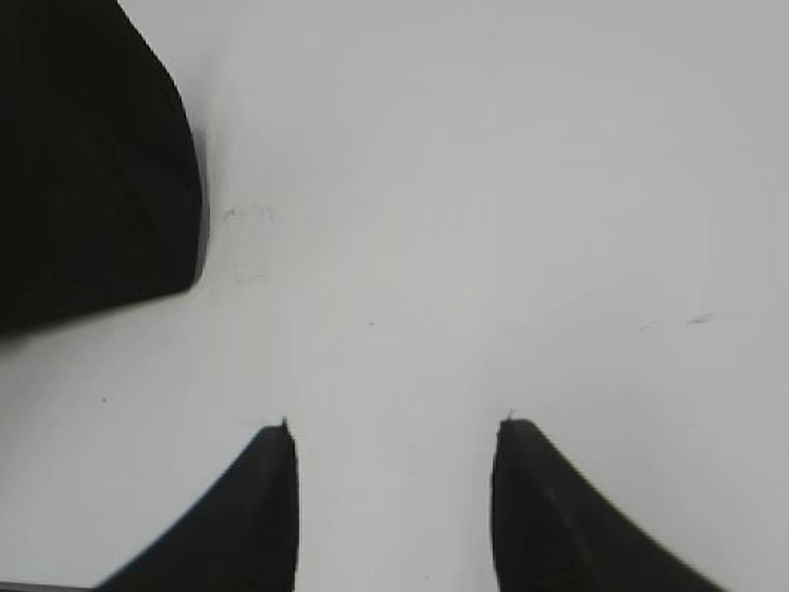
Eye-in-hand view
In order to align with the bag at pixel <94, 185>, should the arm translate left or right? left
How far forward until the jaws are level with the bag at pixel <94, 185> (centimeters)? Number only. 27.4
